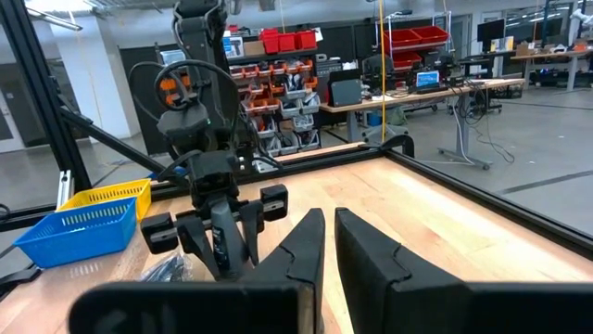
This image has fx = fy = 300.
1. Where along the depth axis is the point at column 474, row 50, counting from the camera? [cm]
around 480.1 cm
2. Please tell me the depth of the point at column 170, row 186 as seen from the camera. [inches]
around 28.6 in
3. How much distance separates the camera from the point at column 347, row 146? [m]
around 0.881 m
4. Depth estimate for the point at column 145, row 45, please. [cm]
around 443.0 cm
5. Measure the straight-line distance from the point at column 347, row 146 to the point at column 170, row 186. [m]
around 0.494 m
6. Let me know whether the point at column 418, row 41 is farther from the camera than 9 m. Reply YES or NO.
NO
